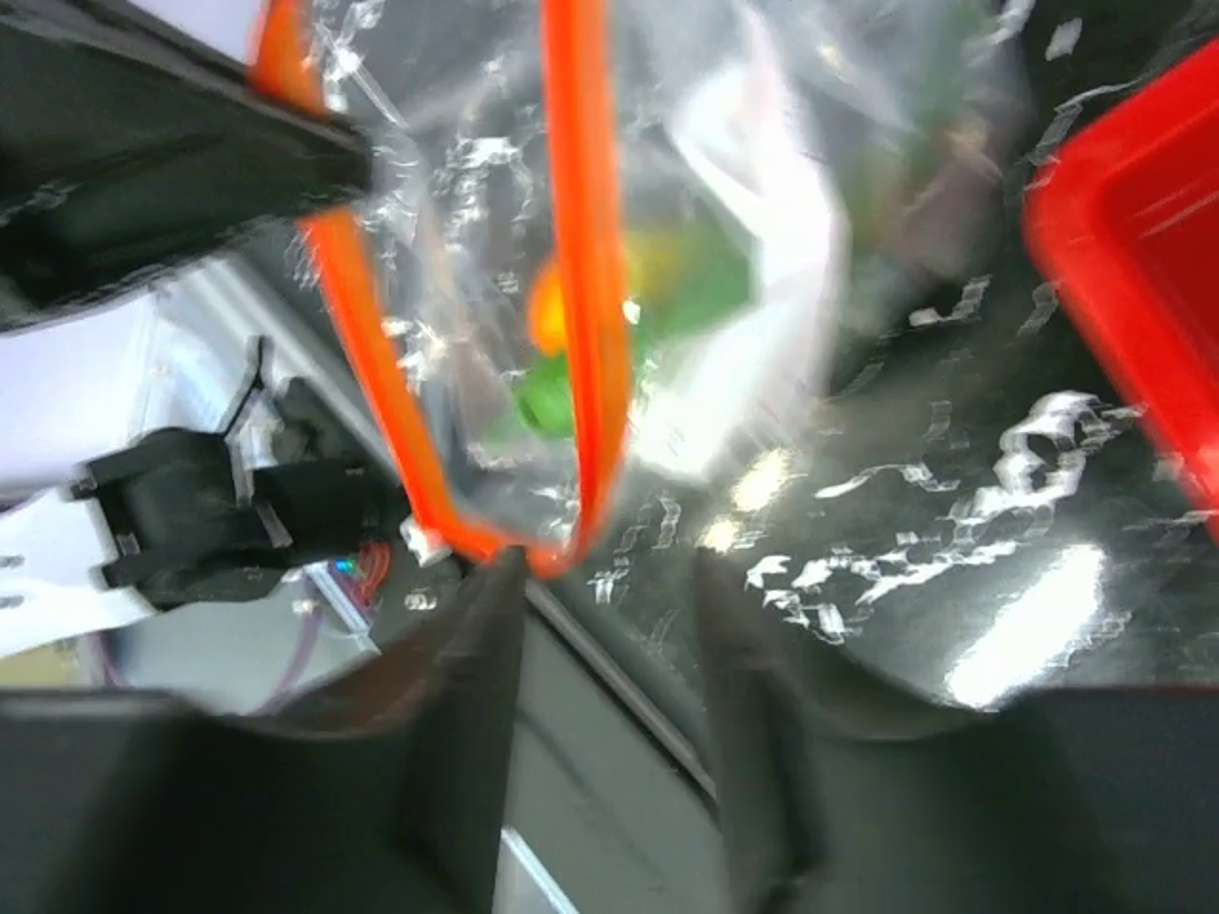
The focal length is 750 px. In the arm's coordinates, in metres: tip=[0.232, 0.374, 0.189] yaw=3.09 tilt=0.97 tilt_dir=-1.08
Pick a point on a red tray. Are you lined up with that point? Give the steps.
Red tray: at (1153, 337)
Going straight down, the gripper lands at: (885, 484)
Error right in the picture ≈ 0.086 m
Error up in the picture ≈ 0.046 m
Picture right, in the arm's axes = (cos(yaw), sin(yaw)) = (cos(3.09), sin(3.09)) = (-0.999, 0.052)
Picture up, in the arm's axes = (-sin(yaw), cos(yaw)) = (-0.052, -0.999)
Move = error right · picture right + error up · picture up = 0.086 · (-0.999, 0.052) + 0.046 · (-0.052, -0.999) = (-0.088, -0.041) m
Target = tip + move = (0.232, 0.374) + (-0.088, -0.041) = (0.144, 0.333) m
Length of the move = √((-0.088)² + (-0.041)²) = 0.097 m
Lined up (within 0.02 m)? 0.097 ≥ 0.02, so no
